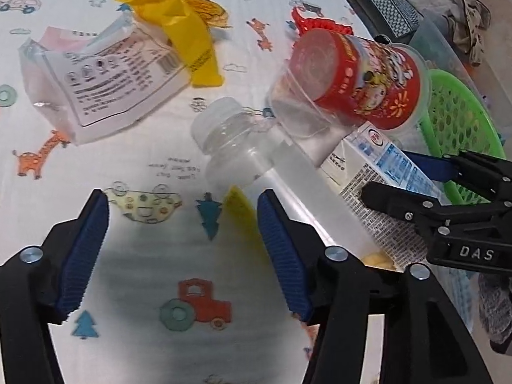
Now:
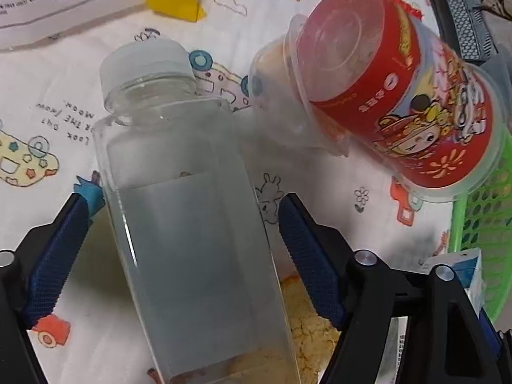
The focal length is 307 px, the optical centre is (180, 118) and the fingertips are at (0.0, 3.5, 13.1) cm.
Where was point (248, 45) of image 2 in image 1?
[257, 89]
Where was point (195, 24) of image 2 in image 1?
[222, 87]
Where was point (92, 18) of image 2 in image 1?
[163, 98]
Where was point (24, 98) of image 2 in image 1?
[136, 164]
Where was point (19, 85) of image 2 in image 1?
[128, 157]
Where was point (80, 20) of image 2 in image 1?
[157, 101]
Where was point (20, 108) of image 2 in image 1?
[136, 171]
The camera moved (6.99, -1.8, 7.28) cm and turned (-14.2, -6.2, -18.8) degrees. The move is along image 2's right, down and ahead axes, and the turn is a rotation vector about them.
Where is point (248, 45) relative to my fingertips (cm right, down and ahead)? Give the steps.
Match in image 1: (257, 89)
Lens distortion: small
With the camera's turn undone = (257, 89) rotated by (14.2, 6.2, 18.8) degrees = (316, 43)
Shift in x = 316 − 248 = 68 px
Pixels from centre = 316 − 180 = 136 px
Depth = (focal length × move right − pixels from centre × move ahead) ÷ shift = (307 × 6.99 − 136 × 7.28) ÷ 68 = (2145.93 − 990.08) ÷ 68 = 1155.85 ÷ 68 = 17.0 cm
Right of the camera ≈ 3.9 cm
Down from the camera ≈ -4.2 cm
From the fingertips = (right, down, depth) − fingertips = (3.9, -4.2, 17.0) − (0.0, 3.5, 13.1) = (3.9, -7.7, 3.9) cm
Between the fingers? no
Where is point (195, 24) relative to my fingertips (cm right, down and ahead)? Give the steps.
Match in image 1: (222, 87)
Lens distortion: small
With the camera's turn undone = (222, 87) rotated by (14.2, 6.2, 18.8) degrees = (281, 29)
Shift in x = 281 − 195 = 86 px
Pixels from centre = 281 − 180 = 101 px
Depth = (focal length × move right − pixels from centre × move ahead) ÷ shift = (307 × 6.99 − 101 × 7.28) ÷ 86 = (2145.93 − 735.28) ÷ 86 = 1410.65 ÷ 86 = 16.4 cm
Right of the camera = (x − centre x) × depth ÷ focal length = (195 − 180) × 16.4 ÷ 307 = 0.8 cm
Down from the camera = (y − centre y) × depth ÷ focal length = (24 − 118) × 16.4 ÷ 307 = -5.0 cm
From the fingertips = (right, down, depth) − fingertips = (0.8, -5.0, 16.4) − (0.0, 3.5, 13.1) = (0.8, -8.5, 3.3) cm
Between the fingers? no
